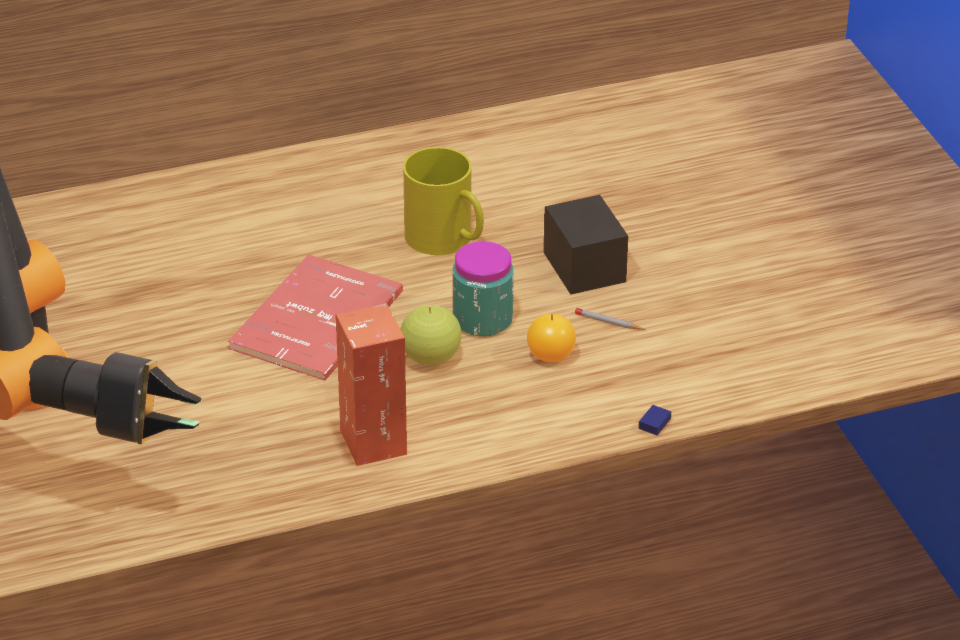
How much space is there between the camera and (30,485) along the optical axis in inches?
124.28

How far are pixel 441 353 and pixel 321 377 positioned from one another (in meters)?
0.15

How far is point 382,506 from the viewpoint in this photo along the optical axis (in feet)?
10.27

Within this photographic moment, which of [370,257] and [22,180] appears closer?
[370,257]

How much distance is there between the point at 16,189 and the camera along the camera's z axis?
189.13 inches

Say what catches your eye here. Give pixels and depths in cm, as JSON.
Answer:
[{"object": "mug", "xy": [439, 201], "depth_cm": 346.4}, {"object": "box", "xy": [585, 244], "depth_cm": 340.8}]

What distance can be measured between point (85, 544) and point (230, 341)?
38.9cm

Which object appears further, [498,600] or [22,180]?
[22,180]

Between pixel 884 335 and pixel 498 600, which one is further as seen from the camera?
pixel 498 600

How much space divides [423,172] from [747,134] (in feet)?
1.65

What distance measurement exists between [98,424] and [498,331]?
573mm

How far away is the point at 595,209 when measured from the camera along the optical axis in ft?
11.38

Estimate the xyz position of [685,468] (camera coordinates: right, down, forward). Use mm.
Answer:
(327, 236, 4207)

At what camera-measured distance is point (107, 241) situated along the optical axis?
3.54 meters

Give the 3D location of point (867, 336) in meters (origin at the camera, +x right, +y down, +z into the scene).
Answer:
(0.496, 0.021, 3.384)

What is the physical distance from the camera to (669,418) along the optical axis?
10.658 ft

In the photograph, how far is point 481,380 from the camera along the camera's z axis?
3.31m

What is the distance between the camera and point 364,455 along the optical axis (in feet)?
10.43
